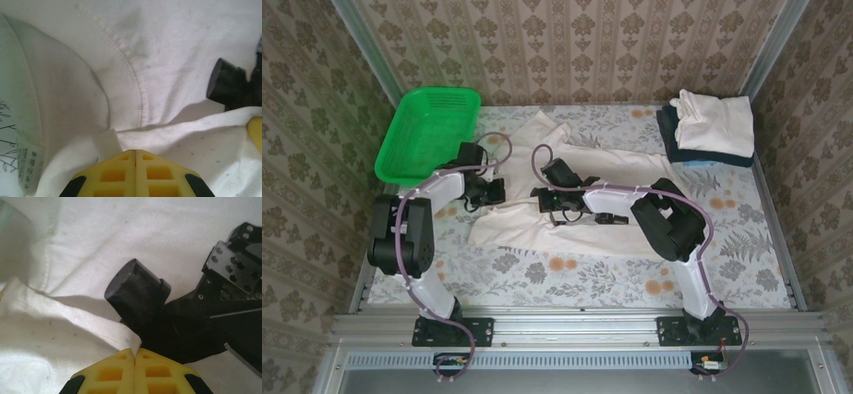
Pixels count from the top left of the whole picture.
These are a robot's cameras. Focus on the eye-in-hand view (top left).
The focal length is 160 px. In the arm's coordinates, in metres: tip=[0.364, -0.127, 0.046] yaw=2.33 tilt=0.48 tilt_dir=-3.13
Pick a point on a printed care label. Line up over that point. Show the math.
Printed care label: at (29, 164)
Going straight down, the gripper lands at: (124, 143)
Gap right in the image ≈ -0.057 m
Gap up in the image ≈ 0.002 m
Image right, in the arm's axes = (cos(yaw), sin(yaw)) = (cos(2.33), sin(2.33)) = (-0.688, 0.725)
Image up, in the arm's axes = (-sin(yaw), cos(yaw)) = (-0.725, -0.688)
Move = gap right * image right + gap up * image up = -0.057 * (-0.688, 0.725) + 0.002 * (-0.725, -0.688) = (0.038, -0.043) m
Goal = tip + move = (0.364, -0.127) + (0.038, -0.043) = (0.402, -0.170) m
Length of the move = sqrt(0.038^2 + (-0.043)^2) = 0.057 m
Lined up to begin with (within 0.02 m)? 0.057 >= 0.02, so no
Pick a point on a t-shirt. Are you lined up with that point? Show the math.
T-shirt: at (172, 61)
Going straight down, the gripper lands at: (124, 143)
Gap right in the image ≈ 0.040 m
Gap up in the image ≈ 0.060 m
Image right, in the arm's axes = (cos(yaw), sin(yaw)) = (cos(2.33), sin(2.33)) = (-0.688, 0.725)
Image up, in the arm's axes = (-sin(yaw), cos(yaw)) = (-0.725, -0.688)
Move = gap right * image right + gap up * image up = 0.040 * (-0.688, 0.725) + 0.060 * (-0.725, -0.688) = (-0.071, -0.012) m
Goal = tip + move = (0.364, -0.127) + (-0.071, -0.012) = (0.293, -0.139) m
Length of the move = sqrt((-0.071)^2 + (-0.012)^2) = 0.072 m
Lined up (within 0.02 m)? 0.072 >= 0.02, so no
